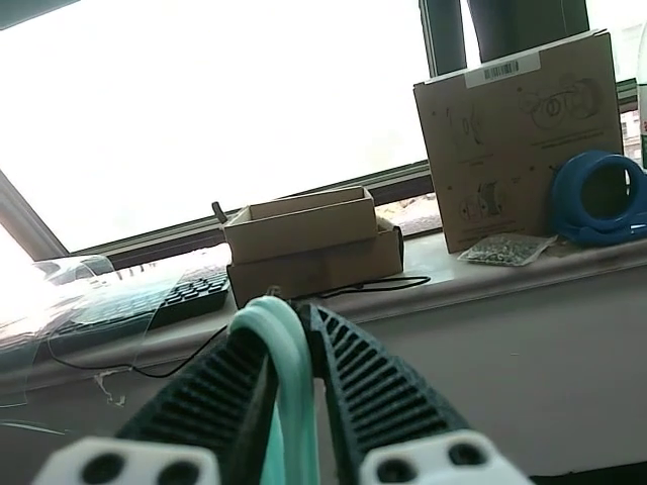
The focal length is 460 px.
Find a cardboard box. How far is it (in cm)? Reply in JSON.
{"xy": [503, 121], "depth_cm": 46.0}
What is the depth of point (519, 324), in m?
0.444
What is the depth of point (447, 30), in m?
0.632
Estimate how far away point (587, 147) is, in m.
0.461
